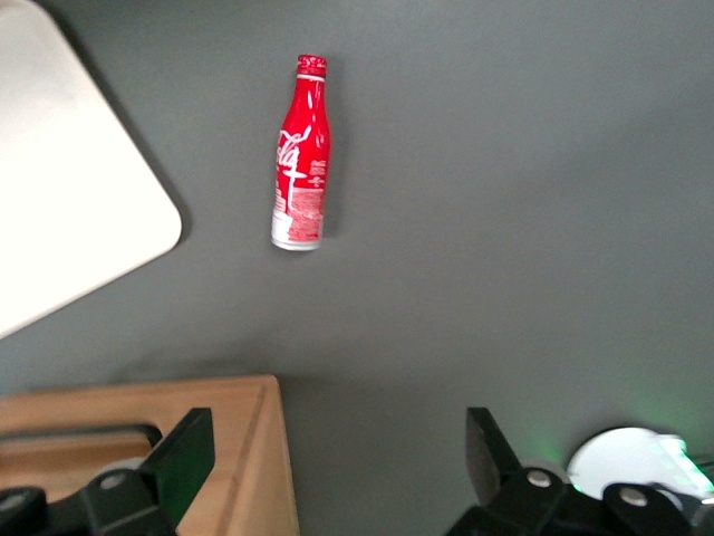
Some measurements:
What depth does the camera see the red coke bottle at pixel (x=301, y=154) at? ~409mm
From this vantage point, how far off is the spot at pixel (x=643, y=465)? ~573mm
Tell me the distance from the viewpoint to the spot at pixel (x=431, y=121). ~454mm
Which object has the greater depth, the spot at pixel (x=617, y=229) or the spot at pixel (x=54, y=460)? the spot at pixel (x=617, y=229)
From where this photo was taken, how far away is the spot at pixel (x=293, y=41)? ~422mm
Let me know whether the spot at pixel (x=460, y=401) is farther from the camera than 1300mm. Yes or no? no
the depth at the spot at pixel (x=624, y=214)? ~502mm
